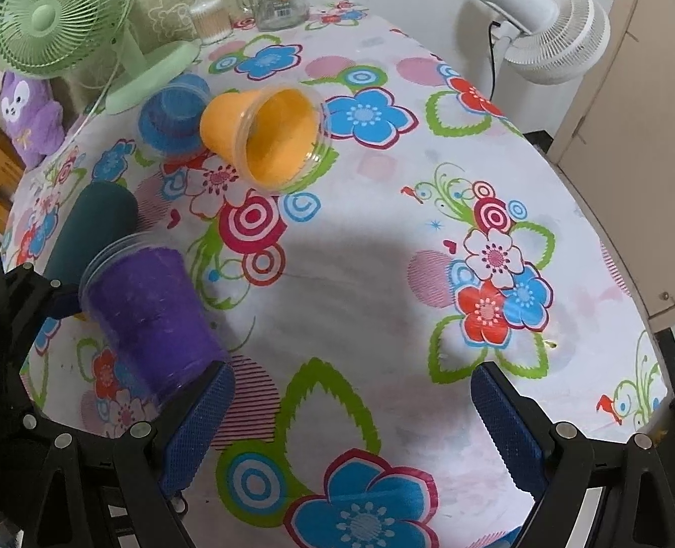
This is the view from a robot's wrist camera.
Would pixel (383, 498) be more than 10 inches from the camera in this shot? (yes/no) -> No.
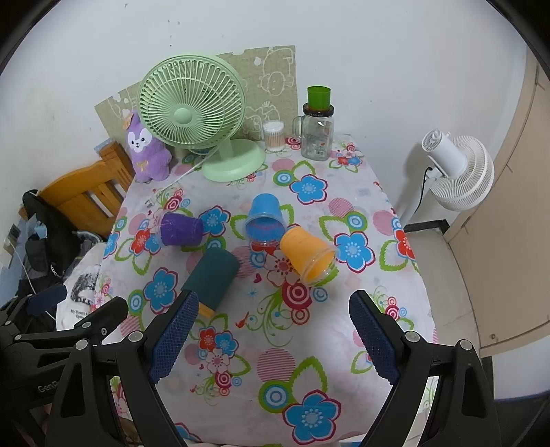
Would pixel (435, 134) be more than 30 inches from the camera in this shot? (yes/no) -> No.
